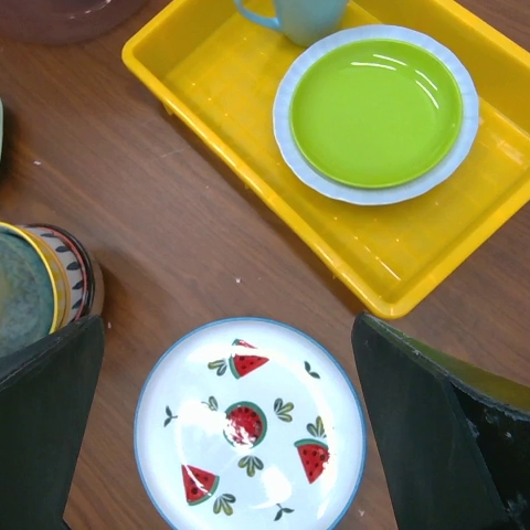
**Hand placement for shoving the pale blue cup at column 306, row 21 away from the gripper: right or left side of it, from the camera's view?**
Left

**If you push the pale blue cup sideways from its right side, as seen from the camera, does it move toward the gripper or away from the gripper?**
Toward the gripper

